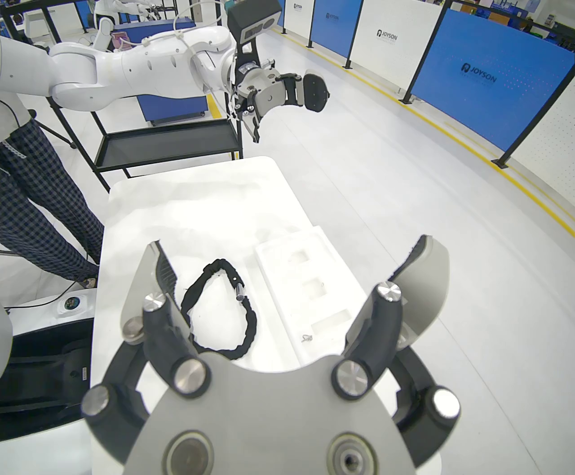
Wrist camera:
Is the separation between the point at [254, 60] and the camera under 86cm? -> Yes
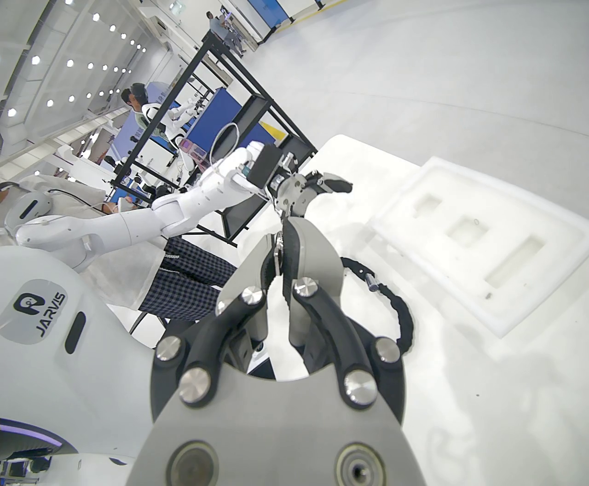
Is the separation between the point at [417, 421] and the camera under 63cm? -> Yes
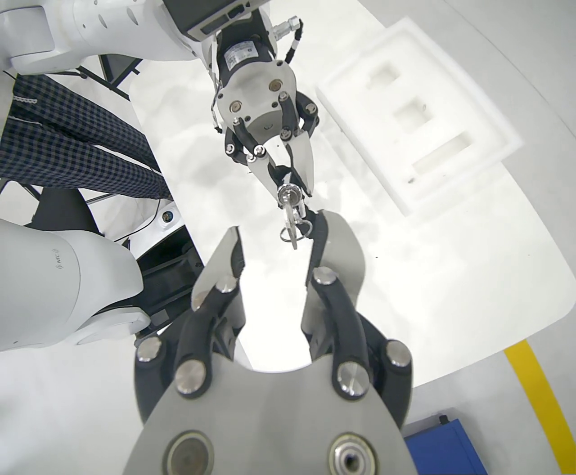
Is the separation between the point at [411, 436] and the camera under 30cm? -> No
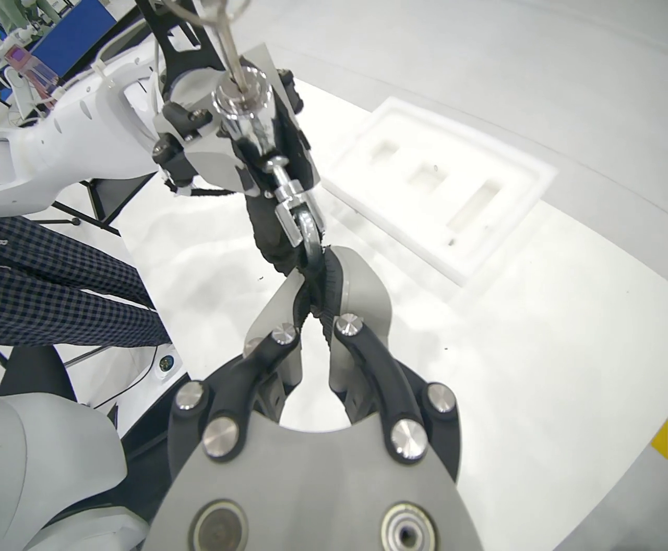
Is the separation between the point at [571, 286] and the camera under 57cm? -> Yes
